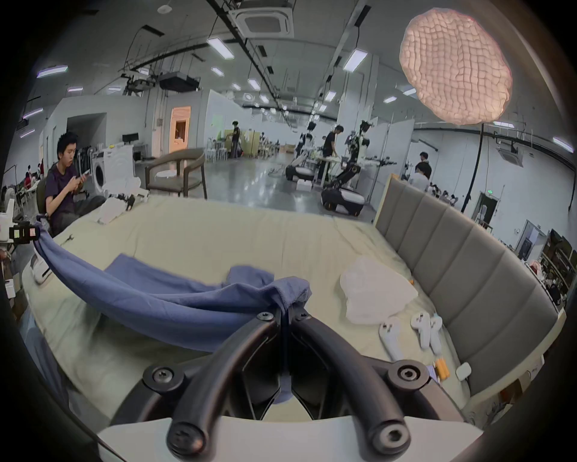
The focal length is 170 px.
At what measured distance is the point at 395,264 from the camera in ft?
2.276

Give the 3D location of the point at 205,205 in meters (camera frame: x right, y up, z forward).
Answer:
(-0.516, 0.161, 0.965)

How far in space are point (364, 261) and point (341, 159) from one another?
348.3 cm

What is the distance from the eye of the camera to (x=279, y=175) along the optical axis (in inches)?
178.44

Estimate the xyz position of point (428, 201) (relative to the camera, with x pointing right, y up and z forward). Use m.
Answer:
(0.631, 0.134, 0.595)

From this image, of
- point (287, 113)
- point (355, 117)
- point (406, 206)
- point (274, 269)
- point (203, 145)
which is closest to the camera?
point (274, 269)

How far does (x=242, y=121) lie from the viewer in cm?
636.8

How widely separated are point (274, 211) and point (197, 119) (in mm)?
7164

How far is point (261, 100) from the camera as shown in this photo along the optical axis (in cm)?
616.5

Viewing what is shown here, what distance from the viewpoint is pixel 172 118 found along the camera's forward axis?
5.106 metres

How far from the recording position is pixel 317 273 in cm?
59.6

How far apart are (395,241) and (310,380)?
0.945 meters

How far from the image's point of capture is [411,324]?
0.410 m

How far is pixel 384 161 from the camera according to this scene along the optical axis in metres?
2.132

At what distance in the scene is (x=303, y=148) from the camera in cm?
376.1

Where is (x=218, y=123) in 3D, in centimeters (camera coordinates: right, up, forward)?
(-302.9, 466.8, 602.5)

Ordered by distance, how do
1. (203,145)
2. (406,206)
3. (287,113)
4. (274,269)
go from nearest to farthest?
(274,269) → (406,206) → (203,145) → (287,113)

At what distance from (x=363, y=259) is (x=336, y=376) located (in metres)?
0.557

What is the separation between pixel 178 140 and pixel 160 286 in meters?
8.079

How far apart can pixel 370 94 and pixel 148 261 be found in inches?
271.93

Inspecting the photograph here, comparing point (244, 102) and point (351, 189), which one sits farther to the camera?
point (244, 102)

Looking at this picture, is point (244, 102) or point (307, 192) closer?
point (307, 192)

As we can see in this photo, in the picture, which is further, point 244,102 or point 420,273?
point 244,102
